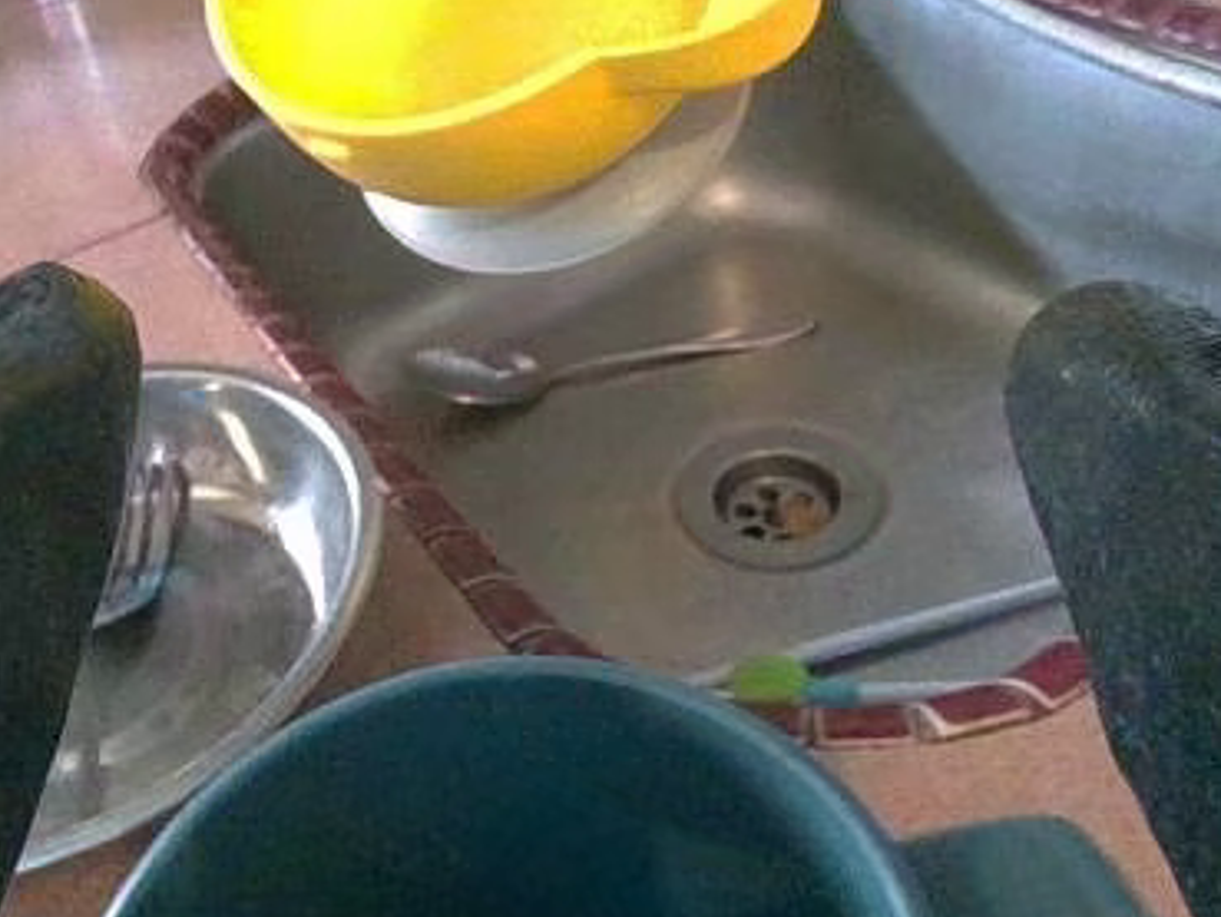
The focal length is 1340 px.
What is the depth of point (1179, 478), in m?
0.08
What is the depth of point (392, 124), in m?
0.25
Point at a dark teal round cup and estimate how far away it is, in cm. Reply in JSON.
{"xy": [494, 865], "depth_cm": 17.0}
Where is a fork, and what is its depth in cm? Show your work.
Pixel: (157, 501)
Edges: (127, 615), (170, 452)
Size in pixels = sqrt((170 - 127)^2 + (615 - 452)^2) = 169 px
Actual size: about 4.3 cm
Depth = focal length * actual size / size in pixels = 1340 * 4.3 / 169 = 34.1 cm
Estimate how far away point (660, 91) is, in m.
0.25
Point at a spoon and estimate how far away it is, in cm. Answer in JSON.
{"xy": [458, 375], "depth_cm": 61.6}
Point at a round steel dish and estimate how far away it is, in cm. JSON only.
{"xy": [186, 683], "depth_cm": 29.4}
